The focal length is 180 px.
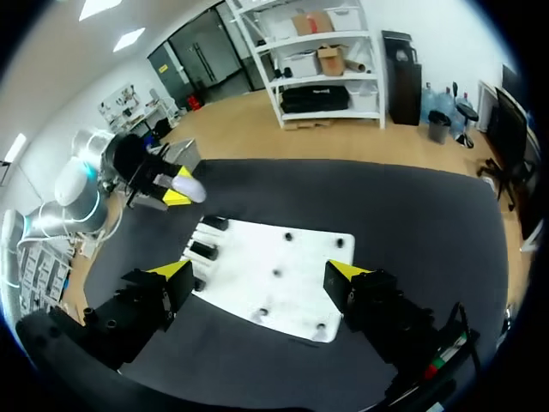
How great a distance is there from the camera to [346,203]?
0.289 metres

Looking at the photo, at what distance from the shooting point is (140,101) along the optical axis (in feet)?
10.309

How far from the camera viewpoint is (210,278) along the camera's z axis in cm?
27.8

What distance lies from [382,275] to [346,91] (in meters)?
2.004

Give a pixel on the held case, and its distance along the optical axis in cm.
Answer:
[188,185], 25.1 cm

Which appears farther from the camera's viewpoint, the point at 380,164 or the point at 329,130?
the point at 329,130

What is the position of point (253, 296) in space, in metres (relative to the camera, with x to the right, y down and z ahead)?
(-0.016, 0.141, 0.239)

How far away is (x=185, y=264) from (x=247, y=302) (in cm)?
18.0

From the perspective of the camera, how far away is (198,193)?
25.5cm

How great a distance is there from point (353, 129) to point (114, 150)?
1.914 m

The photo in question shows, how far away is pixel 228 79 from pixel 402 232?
4349 mm

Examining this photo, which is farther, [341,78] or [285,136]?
[285,136]

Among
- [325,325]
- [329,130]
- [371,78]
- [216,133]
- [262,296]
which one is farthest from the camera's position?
[216,133]

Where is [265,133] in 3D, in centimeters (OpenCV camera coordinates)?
(1.5, -78.3, 204.4)

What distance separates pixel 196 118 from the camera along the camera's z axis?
141.25 inches

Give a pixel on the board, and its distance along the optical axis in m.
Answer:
[283, 249], 0.273 m

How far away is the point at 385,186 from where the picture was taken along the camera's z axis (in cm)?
27.9

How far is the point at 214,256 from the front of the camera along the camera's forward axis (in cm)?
28.3

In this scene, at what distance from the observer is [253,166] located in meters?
0.446
